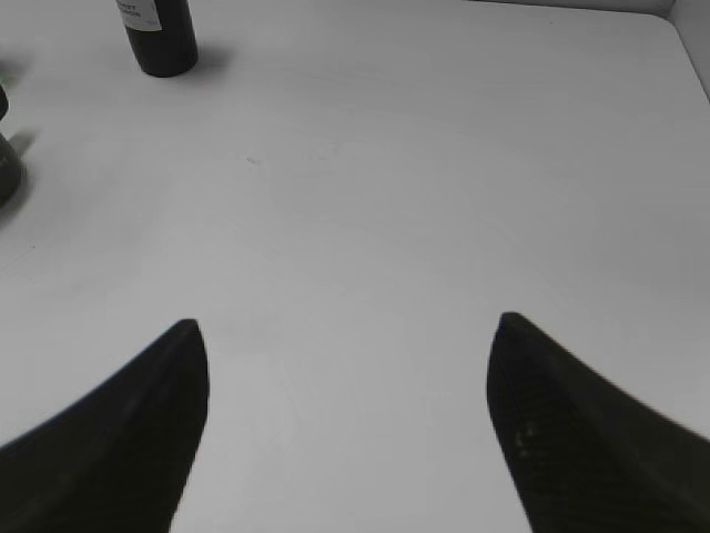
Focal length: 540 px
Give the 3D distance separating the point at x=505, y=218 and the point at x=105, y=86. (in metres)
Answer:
roughly 0.372 m
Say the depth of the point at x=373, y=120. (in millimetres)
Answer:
roughly 476 mm
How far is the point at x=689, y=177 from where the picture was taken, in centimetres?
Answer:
roughly 43.6 cm
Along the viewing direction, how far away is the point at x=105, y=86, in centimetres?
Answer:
roughly 49.8 cm
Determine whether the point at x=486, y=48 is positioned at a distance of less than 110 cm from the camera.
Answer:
yes
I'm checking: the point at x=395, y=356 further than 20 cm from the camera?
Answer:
yes
